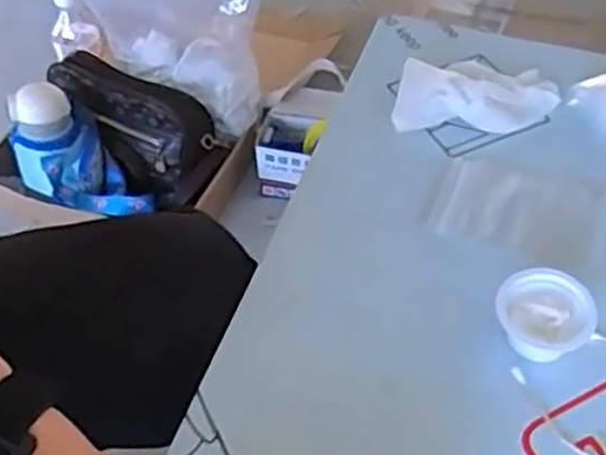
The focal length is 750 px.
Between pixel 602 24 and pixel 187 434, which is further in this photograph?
pixel 602 24

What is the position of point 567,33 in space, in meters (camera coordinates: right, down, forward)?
(0.226, -0.165, 0.622)

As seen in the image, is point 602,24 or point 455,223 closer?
point 455,223

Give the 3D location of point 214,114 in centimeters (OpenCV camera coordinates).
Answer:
(-12.2, -15.8, 106.1)

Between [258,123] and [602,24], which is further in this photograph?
[258,123]

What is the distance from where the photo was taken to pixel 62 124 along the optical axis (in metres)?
0.999

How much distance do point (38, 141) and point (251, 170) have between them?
292mm

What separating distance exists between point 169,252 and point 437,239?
0.559ft

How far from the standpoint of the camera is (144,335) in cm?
49.4

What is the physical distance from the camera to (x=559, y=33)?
2.041ft

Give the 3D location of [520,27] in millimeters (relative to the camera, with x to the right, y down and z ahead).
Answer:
(187, -173, 630)

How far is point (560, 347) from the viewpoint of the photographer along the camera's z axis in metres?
0.404

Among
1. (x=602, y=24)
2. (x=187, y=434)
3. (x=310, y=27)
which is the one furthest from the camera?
(x=310, y=27)

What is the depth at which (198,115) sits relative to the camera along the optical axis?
1.046m

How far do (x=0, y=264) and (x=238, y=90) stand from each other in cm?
65.7

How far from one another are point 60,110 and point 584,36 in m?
0.672

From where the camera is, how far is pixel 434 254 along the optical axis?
0.472m

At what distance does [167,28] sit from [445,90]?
25.98 inches

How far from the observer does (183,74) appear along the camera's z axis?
3.492 feet

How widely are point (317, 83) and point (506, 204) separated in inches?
28.40

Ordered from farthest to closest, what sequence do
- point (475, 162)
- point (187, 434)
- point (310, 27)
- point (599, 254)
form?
point (310, 27) → point (475, 162) → point (599, 254) → point (187, 434)

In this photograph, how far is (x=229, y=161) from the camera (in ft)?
3.692

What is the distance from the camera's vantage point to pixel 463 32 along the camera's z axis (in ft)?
2.052
